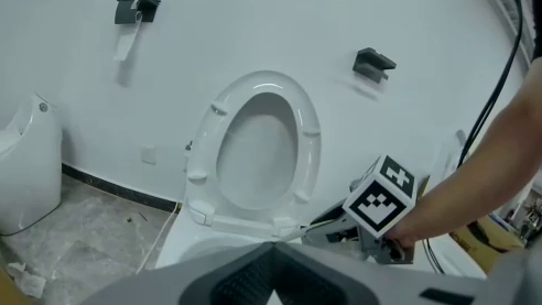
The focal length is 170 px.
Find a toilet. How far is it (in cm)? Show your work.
Pixel: (252, 164)
Edge pixels: (187, 161), (310, 197)
Span in the image = √((310 - 187)² + (197 - 161)²) = 128 px
Actual span ≈ 35.5 cm
Distance = focal length · actual span / span in the image = 170 · 35.5 / 128 = 47.1 cm
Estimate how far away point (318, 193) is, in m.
0.935
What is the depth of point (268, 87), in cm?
41.5
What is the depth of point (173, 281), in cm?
5.6
